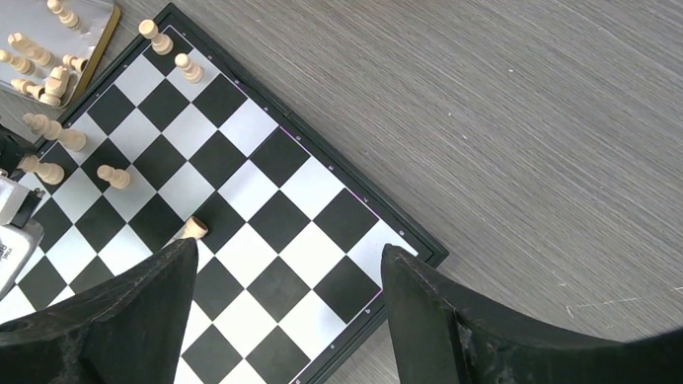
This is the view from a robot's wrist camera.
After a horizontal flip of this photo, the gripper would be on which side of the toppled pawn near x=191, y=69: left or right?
Left
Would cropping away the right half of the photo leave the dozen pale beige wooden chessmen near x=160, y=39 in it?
Yes
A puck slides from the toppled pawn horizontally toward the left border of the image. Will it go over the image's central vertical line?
No
